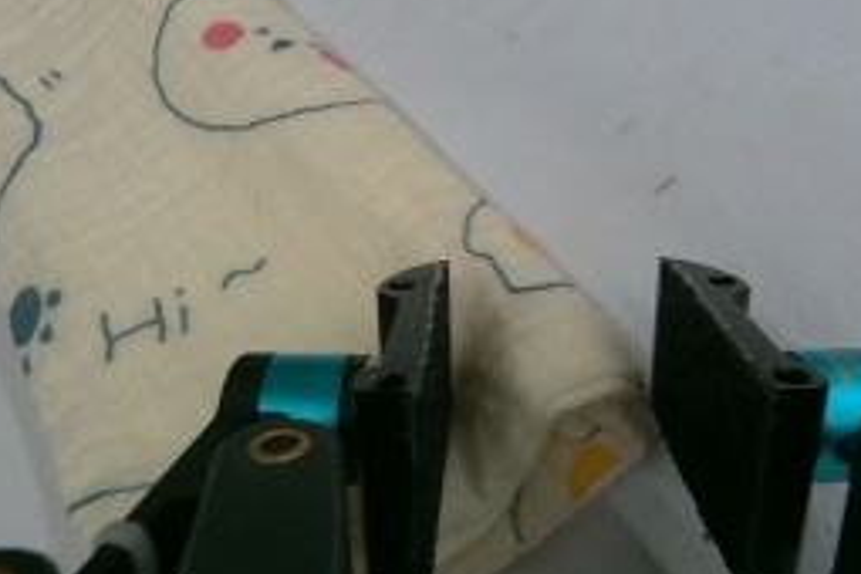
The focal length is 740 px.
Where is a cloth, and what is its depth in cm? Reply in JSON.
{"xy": [197, 187], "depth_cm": 14.3}
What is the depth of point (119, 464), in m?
0.11
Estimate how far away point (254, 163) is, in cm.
14.1
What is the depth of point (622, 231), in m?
0.12
